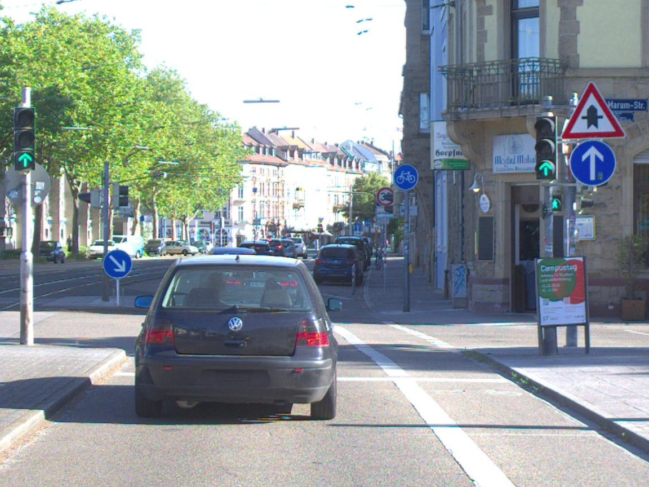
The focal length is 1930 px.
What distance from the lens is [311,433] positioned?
15.6 m

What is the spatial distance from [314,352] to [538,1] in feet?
89.4

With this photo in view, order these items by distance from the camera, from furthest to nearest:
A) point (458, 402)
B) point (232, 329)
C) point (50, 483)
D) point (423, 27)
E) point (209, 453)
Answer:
point (423, 27) → point (458, 402) → point (232, 329) → point (209, 453) → point (50, 483)

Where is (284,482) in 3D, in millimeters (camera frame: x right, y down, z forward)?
(-254, 1521, 12378)

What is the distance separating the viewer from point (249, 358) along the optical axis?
15.3 meters

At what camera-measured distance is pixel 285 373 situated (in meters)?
15.2

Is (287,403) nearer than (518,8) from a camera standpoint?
Yes

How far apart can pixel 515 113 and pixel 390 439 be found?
2529cm

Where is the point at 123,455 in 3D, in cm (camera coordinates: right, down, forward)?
(-145, 151, 1388)

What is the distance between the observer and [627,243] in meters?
39.9

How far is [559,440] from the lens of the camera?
15356 millimetres

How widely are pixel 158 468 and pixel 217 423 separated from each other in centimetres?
343

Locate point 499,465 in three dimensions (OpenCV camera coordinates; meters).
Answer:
(1.22, 1.54, 13.45)

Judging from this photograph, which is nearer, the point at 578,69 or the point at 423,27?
the point at 578,69

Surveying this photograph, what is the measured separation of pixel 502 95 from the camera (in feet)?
136

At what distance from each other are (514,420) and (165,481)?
528 centimetres

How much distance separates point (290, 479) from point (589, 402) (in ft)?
21.0

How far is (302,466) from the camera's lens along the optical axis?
1334cm

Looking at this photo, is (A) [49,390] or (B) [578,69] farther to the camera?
(B) [578,69]

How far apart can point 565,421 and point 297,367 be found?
9.73 ft

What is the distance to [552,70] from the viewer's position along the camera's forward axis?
135 ft

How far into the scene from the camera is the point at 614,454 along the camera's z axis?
47.0 feet

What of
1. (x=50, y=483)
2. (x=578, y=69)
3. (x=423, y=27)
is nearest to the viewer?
(x=50, y=483)
